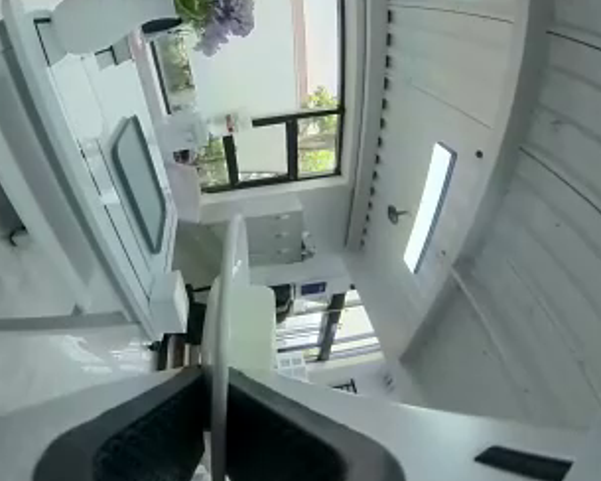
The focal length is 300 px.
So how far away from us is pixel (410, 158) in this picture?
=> Maybe 3.212 metres.
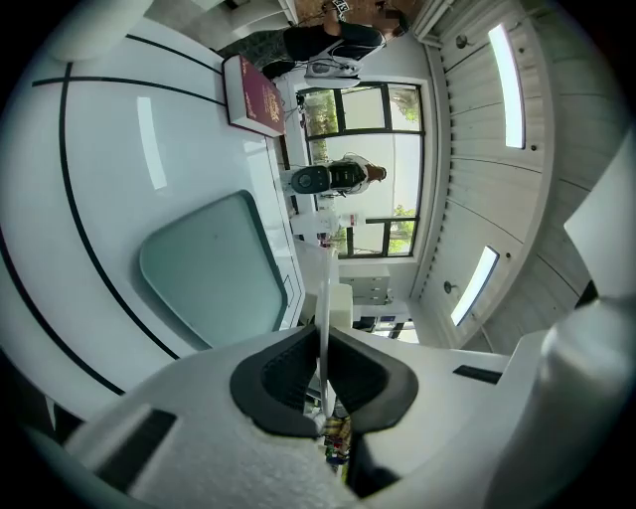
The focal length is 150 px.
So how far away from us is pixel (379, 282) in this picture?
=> Maybe 2.994 metres.
